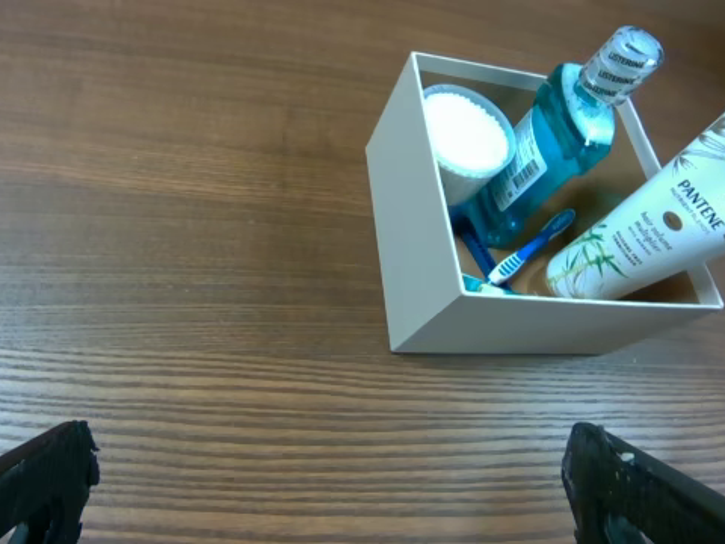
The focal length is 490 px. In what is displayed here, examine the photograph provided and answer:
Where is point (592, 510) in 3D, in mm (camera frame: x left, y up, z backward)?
(-40, -42, -88)

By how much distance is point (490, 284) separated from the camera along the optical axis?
38.0 centimetres

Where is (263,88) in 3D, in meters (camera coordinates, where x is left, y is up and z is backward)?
(0.086, 0.159, -0.421)

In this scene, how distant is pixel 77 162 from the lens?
0.337 meters

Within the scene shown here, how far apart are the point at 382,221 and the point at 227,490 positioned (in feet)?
0.697

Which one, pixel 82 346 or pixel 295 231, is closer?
pixel 82 346

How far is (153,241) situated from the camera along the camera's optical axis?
0.328 m

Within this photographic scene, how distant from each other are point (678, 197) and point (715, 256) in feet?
0.135

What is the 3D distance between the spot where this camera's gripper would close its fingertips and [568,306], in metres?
0.227

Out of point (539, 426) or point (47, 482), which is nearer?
point (47, 482)

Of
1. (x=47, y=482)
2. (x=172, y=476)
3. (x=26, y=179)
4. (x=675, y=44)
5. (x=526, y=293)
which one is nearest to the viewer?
(x=47, y=482)

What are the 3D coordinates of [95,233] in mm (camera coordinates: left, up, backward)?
(179, 26, -318)

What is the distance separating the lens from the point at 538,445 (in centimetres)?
34.8

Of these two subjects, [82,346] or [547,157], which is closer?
[82,346]

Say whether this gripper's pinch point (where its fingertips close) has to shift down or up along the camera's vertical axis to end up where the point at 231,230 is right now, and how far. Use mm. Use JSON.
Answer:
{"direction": "up", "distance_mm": 64}

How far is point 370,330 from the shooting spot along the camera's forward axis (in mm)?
348

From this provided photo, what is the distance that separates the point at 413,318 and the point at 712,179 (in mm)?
182

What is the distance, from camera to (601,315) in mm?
303

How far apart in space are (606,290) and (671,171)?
0.291 feet

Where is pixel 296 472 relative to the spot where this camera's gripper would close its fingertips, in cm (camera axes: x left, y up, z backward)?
(3.3, -8.6, -19.6)

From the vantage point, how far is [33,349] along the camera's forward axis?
0.275 meters

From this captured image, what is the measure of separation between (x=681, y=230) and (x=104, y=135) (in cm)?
39.0

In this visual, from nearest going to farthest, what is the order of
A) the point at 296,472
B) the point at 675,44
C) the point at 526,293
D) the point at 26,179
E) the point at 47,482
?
the point at 47,482 → the point at 296,472 → the point at 26,179 → the point at 526,293 → the point at 675,44

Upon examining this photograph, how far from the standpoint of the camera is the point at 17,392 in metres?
0.263

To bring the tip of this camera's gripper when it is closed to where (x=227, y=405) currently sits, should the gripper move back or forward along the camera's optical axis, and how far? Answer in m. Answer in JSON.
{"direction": "forward", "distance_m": 0.201}

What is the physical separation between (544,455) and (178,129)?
362 mm

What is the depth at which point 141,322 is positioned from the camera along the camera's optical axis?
0.301 meters
